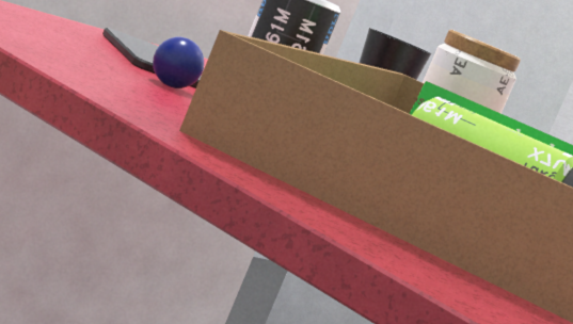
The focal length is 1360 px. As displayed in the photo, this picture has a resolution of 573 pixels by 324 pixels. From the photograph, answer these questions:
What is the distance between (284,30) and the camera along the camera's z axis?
50.38 inches

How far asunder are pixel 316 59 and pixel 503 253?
11.52 inches

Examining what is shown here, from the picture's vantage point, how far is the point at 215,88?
3.043 ft

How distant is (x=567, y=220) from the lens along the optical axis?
2.736ft

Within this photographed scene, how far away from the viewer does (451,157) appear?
2.830ft

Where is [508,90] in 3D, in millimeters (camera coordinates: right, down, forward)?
(214, -69, 1314)

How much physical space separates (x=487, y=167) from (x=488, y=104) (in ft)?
1.50

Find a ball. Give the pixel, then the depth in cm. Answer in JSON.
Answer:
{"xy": [178, 62], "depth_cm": 111.3}

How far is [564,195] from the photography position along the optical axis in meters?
0.83

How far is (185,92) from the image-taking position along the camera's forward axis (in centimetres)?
114.3

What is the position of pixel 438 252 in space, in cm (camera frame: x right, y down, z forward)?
(9.6, 5.7, 86.5)

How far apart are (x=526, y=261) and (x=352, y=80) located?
0.37 meters

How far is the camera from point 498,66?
1.30 meters

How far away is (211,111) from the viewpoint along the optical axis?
0.93 m
